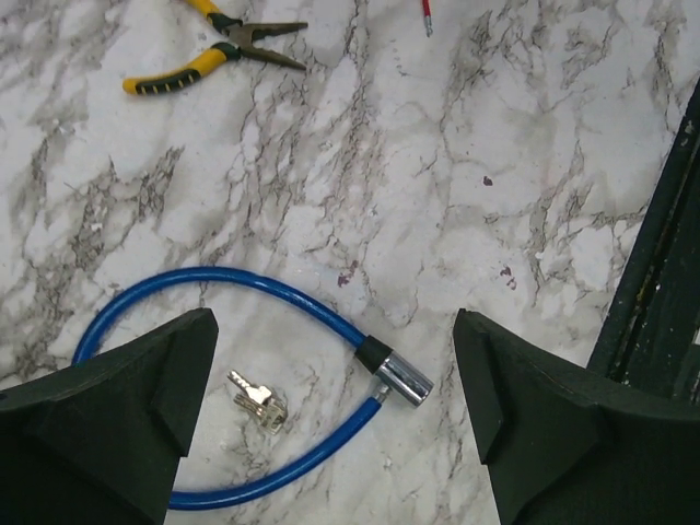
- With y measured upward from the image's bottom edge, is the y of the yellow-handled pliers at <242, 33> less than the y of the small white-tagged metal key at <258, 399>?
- No
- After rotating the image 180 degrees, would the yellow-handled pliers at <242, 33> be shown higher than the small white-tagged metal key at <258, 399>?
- No
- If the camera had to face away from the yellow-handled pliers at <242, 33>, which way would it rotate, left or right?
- Right
